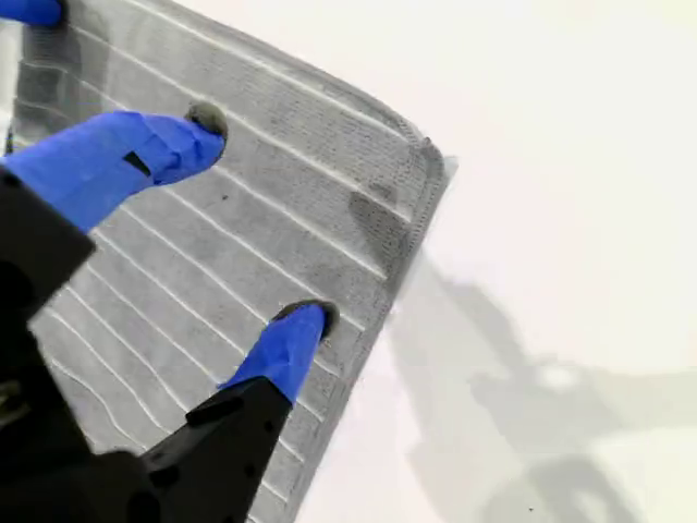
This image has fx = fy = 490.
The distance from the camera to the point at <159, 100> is 24.3 centimeters.
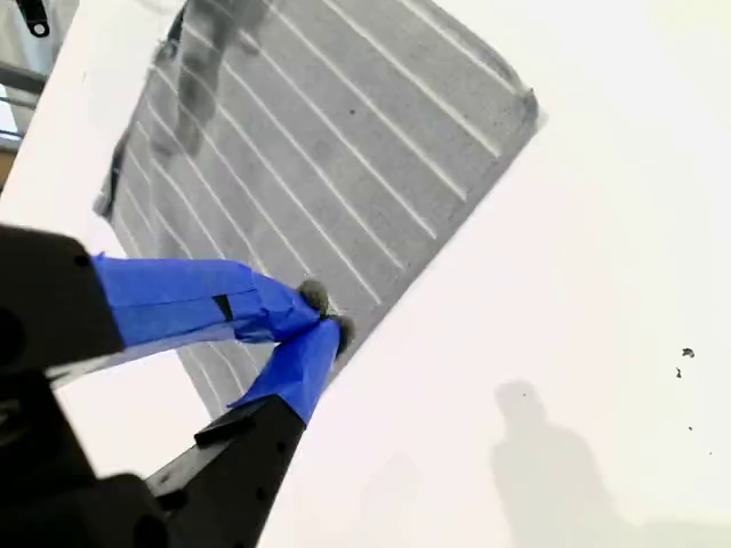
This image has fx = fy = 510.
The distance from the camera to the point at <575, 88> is 22.5 centimeters.
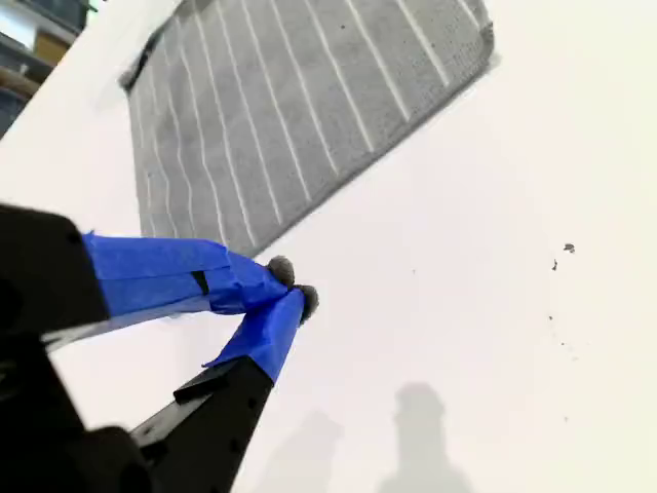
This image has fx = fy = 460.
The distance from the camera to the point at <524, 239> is 18.8 centimeters.
